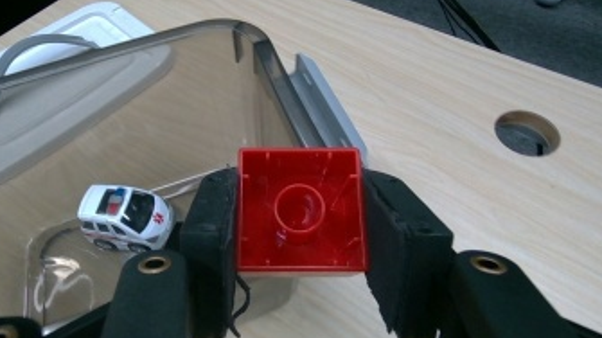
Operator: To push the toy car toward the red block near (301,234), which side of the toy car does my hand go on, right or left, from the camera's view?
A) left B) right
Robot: A) left
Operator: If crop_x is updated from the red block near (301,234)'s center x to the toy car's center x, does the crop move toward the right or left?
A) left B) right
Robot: A) left
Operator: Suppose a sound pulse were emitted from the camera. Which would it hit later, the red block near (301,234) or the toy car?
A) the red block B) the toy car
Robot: B) the toy car
